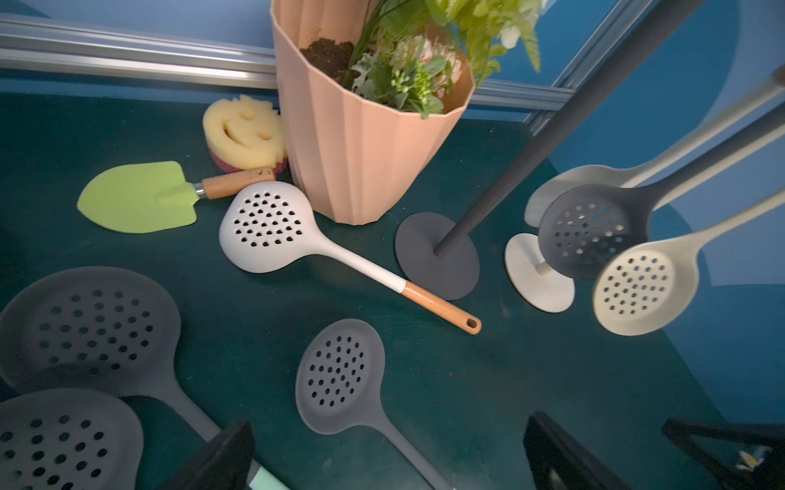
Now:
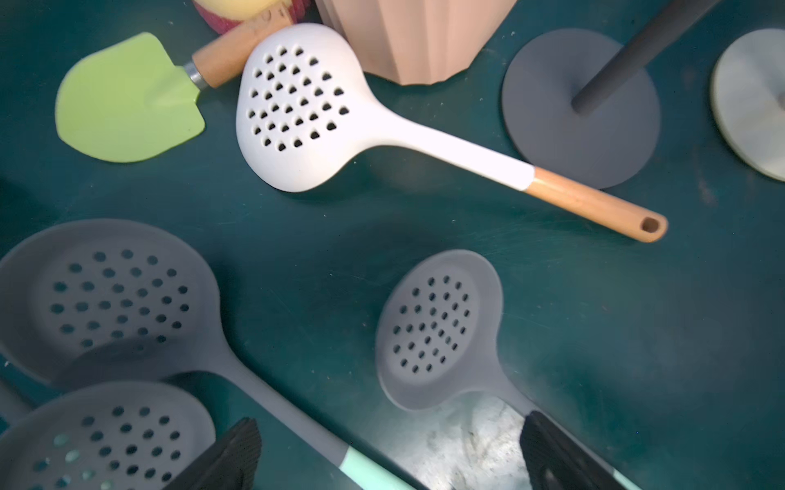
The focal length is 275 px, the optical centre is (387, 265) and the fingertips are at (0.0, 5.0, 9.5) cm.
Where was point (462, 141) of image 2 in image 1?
[366, 260]
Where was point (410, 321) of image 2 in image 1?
[322, 363]
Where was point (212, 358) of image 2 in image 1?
[157, 386]
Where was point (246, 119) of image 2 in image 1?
[231, 223]
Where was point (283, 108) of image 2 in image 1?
[260, 223]
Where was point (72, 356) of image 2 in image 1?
[38, 368]
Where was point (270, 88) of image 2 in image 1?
[254, 211]
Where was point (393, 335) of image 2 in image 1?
[309, 372]
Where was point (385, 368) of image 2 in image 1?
[301, 397]
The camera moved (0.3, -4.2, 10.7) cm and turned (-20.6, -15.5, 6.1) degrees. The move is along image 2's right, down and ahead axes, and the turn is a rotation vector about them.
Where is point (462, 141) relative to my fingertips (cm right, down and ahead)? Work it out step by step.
Match in image 1: (366, 260)
Lens distortion: small
Corrected for the turn = (366, 260) rotated by (20.6, 15.5, -6.1) degrees = (437, 153)
Disparity in x = 437 - 462 = -25 px
Pixels from centre = 437 - 387 = 50 px
Depth = (focal length × move right - pixels from centre × move ahead) / disparity = (275 × 0.3 - 50 × 10.7) / (-25) = (82.5 - 535) / (-25) = -452.5 / (-25) = 18.1 cm
Right of the camera ≈ 5.0 cm
Down from the camera ≈ -7.7 cm
Offset = (right, down, depth) - fingertips = (5.0, -7.7, 18.1) - (0.0, 5.0, 9.5) = (5.0, -12.7, 8.6) cm
Between the fingers? no
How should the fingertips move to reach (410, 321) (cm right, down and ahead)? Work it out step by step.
Match in image 1: (322, 363)
Lens distortion: small, but non-square pixels can throw off triangulation
Depth ≈ 17.2 cm
Right of the camera ≈ 1.4 cm
Down from the camera ≈ 3.2 cm
Offset = (right, down, depth) - fingertips = (1.4, 3.2, 17.2) - (0.0, 5.0, 9.5) = (1.4, -1.8, 7.7) cm
Between the fingers? no
